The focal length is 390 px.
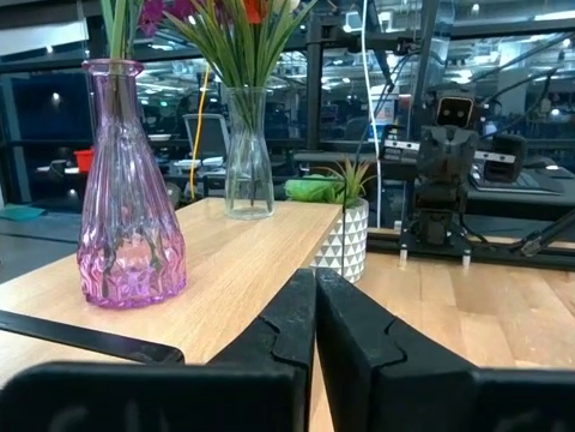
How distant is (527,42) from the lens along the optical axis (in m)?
3.123

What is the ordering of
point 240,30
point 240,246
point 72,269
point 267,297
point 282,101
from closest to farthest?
point 267,297 < point 72,269 < point 240,246 < point 240,30 < point 282,101

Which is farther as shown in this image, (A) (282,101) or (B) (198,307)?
(A) (282,101)

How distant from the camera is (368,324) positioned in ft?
0.236

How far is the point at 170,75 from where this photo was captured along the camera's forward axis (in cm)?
341.5

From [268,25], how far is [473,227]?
2.634 feet

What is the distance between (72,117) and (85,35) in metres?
0.745

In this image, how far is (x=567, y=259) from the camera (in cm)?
69.0

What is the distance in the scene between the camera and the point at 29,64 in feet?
11.439

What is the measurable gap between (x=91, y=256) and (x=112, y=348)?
0.109m

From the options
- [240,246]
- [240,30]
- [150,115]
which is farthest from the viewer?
[150,115]

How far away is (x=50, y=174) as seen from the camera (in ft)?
7.609

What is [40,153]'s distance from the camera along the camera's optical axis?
12.093 feet

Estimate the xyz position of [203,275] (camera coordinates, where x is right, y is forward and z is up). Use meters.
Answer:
(-0.065, 0.293, -0.045)

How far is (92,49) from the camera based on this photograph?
3.408 meters

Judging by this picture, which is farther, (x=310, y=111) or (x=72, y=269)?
(x=310, y=111)

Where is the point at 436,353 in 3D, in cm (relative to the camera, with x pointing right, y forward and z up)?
(2.3, 6.2, -2.2)

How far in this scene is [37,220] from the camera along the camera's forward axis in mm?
3667

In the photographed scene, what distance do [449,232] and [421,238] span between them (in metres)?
0.052

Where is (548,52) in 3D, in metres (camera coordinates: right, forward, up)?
(2.020, 3.115, 1.270)

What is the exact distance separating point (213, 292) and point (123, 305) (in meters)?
0.059

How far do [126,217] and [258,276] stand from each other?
0.108 metres

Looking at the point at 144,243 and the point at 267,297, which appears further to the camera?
the point at 267,297
